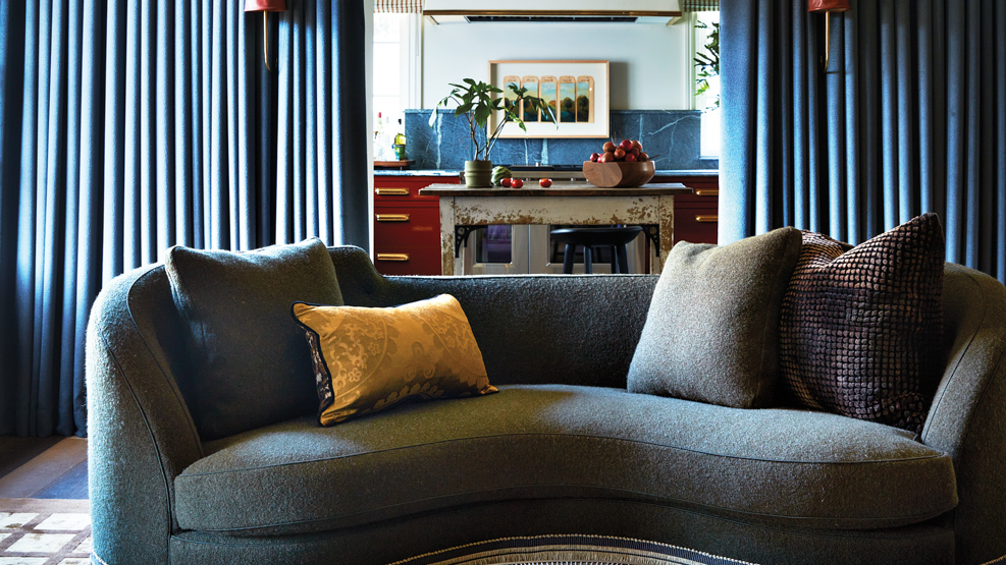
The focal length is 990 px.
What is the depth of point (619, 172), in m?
4.359
